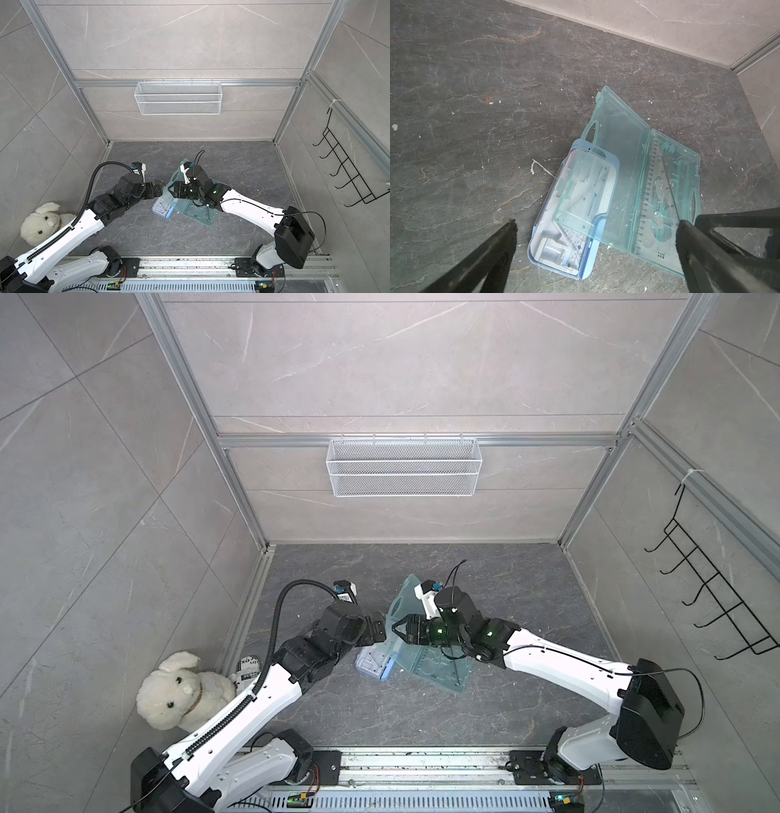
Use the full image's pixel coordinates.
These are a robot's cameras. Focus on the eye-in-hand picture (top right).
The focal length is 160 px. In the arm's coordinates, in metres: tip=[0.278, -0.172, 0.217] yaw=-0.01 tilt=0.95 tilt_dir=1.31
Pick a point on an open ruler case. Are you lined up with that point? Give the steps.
Open ruler case: at (667, 193)
Spot straight below the gripper: (557, 226)
Gap right in the image ≈ 0.234 m
Gap up in the image ≈ 0.060 m
Image right, in the arm's axes = (cos(yaw), sin(yaw)) = (cos(-0.01), sin(-0.01)) = (1.000, -0.010)
Image up, in the arm's axes = (-sin(yaw), cos(yaw)) = (0.010, 1.000)
Move = gap right × image right + gap up × image up = 0.234 × (1.000, -0.010) + 0.060 × (0.010, 1.000) = (0.235, 0.058) m
Goal = tip + move = (0.278, -0.172) + (0.235, 0.058) = (0.513, -0.114) m
Distance to move = √(0.235² + 0.058²) = 0.242 m
Lined up (within 0.02 m)? 0.242 ≥ 0.02, so no
